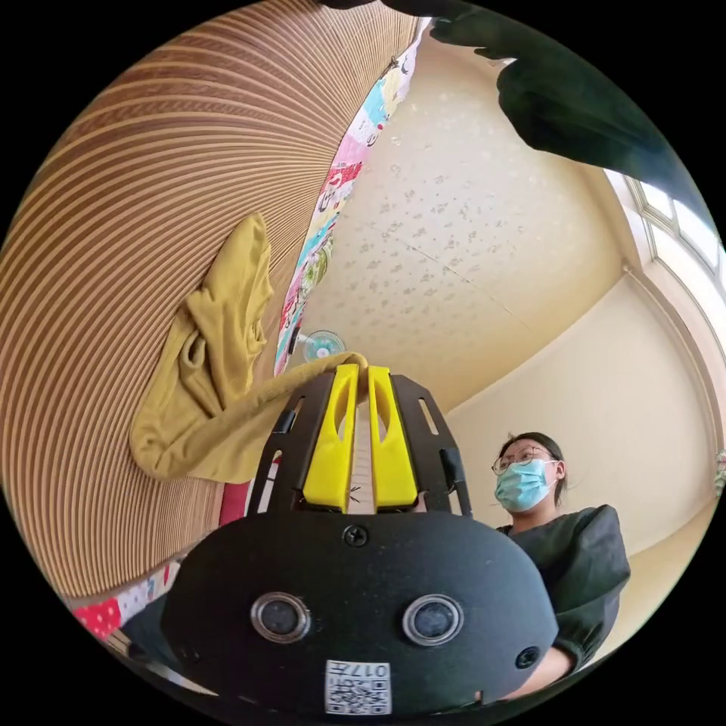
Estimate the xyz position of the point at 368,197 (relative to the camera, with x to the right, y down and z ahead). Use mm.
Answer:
(10, -1457, 1435)

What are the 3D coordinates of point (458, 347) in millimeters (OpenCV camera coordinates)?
(1305, -346, 2871)

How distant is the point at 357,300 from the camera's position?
2371 millimetres

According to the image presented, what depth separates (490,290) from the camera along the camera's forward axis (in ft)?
6.767

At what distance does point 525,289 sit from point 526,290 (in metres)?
0.037

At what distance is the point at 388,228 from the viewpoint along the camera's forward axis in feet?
5.419

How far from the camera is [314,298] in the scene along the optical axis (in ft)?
7.758

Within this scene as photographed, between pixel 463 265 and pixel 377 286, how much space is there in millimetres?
931

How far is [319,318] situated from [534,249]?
2.634 meters

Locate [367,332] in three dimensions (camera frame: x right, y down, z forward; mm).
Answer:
(6, -522, 2791)

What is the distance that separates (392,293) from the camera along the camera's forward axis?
2.250 metres

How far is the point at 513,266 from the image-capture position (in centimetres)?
177.5

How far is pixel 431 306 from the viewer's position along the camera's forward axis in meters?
2.348

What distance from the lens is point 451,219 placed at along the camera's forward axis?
59.46 inches

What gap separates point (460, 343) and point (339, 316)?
169.8cm

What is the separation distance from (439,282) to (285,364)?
187.3 cm

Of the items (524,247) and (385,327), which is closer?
(524,247)

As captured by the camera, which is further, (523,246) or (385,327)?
(385,327)

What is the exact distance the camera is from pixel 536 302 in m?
2.079

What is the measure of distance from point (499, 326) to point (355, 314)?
6.254 ft
